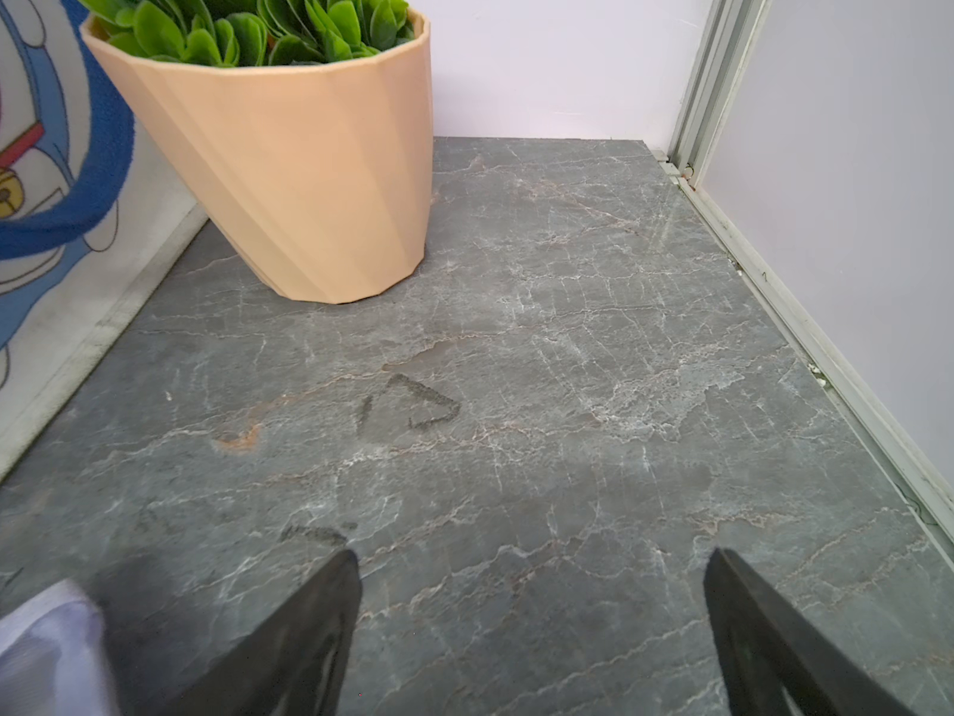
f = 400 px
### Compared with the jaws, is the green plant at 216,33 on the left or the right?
left

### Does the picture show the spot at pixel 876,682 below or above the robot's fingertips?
below

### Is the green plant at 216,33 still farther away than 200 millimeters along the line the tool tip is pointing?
nope

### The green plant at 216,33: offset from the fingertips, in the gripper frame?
127 millimeters left, 121 millimeters up and 131 millimeters forward

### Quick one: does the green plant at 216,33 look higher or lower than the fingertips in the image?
higher

